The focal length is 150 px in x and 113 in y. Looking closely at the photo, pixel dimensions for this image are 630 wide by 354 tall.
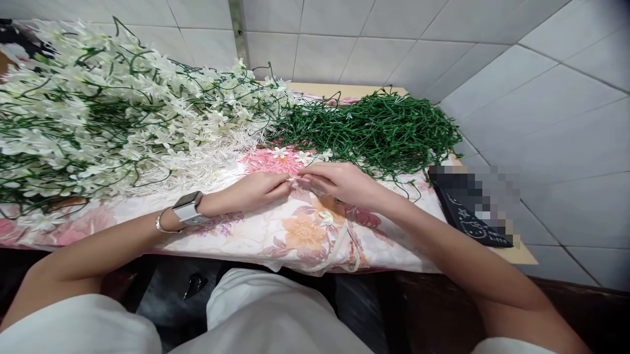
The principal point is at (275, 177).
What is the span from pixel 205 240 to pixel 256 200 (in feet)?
0.373

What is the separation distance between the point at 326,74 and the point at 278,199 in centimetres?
53.3

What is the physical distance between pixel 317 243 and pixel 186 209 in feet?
0.617

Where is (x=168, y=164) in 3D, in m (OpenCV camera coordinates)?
(-0.165, -0.026, 0.238)

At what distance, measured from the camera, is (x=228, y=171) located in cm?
28.9

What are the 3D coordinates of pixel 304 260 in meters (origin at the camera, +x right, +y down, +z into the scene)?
(0.041, 0.159, 0.222)

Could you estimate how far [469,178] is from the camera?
28.0 cm

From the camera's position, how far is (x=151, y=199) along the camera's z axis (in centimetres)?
25.9

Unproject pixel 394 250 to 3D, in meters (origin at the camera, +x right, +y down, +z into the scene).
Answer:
(0.173, 0.142, 0.225)

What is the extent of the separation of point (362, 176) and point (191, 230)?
261mm

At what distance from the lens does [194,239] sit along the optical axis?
0.743 ft

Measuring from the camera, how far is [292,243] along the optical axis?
22.5cm

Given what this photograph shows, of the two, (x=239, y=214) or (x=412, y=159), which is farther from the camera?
(x=412, y=159)

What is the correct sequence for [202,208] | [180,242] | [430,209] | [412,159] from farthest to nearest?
1. [412,159]
2. [430,209]
3. [180,242]
4. [202,208]

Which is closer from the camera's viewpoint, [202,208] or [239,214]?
[202,208]

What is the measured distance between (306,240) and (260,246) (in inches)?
2.68

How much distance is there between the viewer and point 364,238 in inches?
9.02

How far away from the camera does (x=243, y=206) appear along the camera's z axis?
0.204 m

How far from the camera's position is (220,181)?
0.280 m

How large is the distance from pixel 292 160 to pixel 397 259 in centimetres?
25.9

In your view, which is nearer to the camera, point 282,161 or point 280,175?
point 280,175

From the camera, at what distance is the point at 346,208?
0.252 metres

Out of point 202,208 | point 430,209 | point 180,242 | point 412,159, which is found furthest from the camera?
point 412,159
